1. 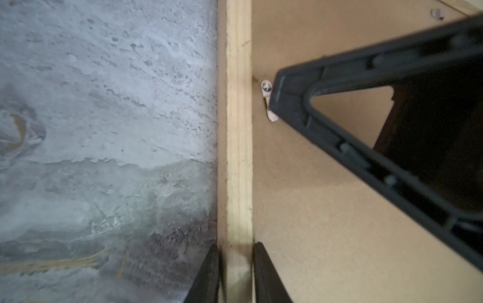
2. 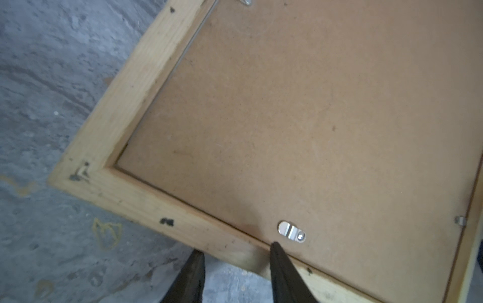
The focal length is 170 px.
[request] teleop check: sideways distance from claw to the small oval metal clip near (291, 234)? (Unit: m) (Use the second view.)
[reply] 0.038 meters to the right, roughly.
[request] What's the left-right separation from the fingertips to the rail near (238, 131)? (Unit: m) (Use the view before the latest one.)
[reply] 0.002 meters to the right.
